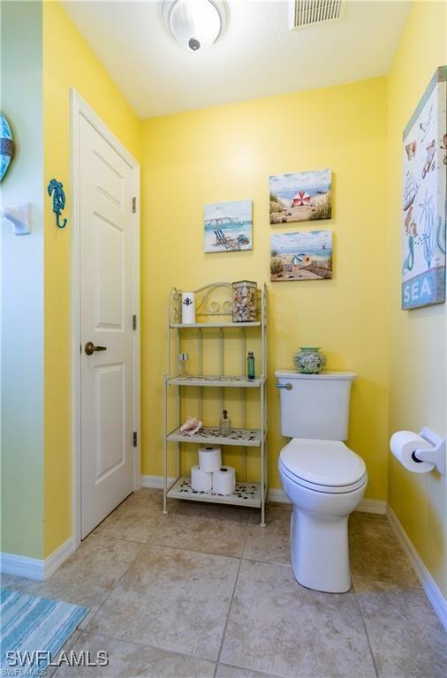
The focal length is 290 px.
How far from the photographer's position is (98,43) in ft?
4.76

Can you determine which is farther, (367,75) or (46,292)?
(367,75)

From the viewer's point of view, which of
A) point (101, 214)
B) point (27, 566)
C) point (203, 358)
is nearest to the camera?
point (27, 566)

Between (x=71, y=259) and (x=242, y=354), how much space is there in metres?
1.04

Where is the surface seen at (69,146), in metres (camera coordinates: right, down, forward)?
(-0.71, -0.88, 1.33)

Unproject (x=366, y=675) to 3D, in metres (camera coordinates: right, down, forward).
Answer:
(0.42, 0.98, 0.84)

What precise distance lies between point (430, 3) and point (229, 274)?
4.47ft

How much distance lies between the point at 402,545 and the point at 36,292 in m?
2.01

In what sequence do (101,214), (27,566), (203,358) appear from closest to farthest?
(27,566)
(101,214)
(203,358)

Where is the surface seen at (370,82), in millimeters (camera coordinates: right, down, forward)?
(825, -1439, 1625)

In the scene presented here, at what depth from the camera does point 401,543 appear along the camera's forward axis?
1.38 metres

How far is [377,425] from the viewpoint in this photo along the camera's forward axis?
5.40 ft

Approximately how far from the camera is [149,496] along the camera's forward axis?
1.83m

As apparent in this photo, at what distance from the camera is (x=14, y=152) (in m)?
1.22

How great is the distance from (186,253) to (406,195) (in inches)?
47.5

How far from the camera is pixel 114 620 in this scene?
101 cm

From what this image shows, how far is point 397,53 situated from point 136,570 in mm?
2729

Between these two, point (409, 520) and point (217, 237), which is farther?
point (217, 237)

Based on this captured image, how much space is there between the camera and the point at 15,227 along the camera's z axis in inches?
47.0

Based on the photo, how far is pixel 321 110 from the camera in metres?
1.68

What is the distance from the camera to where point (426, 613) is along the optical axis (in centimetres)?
104

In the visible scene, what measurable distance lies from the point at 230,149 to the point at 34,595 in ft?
7.86
